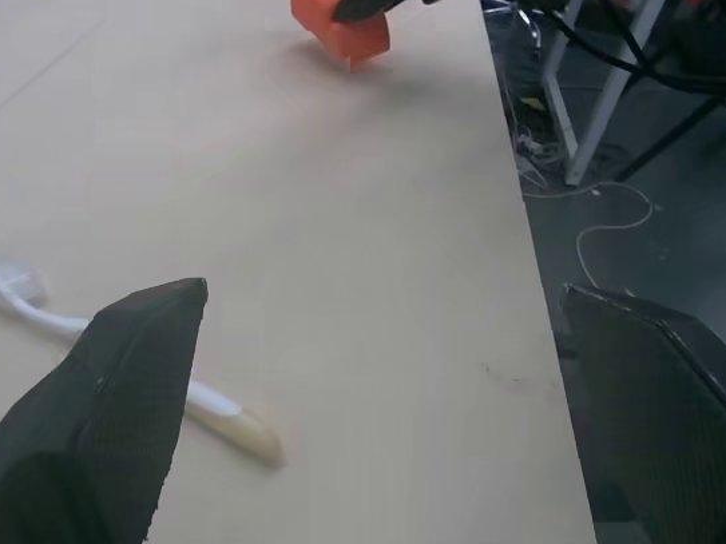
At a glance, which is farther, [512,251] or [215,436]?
[512,251]

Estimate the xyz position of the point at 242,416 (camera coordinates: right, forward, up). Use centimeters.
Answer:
(-5.0, 22.0, -6.1)

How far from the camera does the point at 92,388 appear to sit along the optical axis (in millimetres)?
62

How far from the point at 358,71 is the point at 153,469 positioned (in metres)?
0.44

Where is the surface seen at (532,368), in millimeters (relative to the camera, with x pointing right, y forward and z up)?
(82, 256, -46)

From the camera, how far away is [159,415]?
0.08m

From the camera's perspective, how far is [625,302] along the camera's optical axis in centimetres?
8.6

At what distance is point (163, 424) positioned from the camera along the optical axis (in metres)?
0.08

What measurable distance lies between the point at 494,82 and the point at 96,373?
0.46 meters

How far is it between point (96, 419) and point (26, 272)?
0.845ft

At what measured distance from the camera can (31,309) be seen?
0.25 metres

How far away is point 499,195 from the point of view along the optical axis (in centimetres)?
35.4

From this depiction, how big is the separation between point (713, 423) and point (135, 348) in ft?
0.24

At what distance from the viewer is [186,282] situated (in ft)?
0.31

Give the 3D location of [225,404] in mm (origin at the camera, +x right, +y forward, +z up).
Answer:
(-58, 222, -56)

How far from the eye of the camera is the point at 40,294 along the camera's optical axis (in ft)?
0.85

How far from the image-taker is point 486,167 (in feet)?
1.24
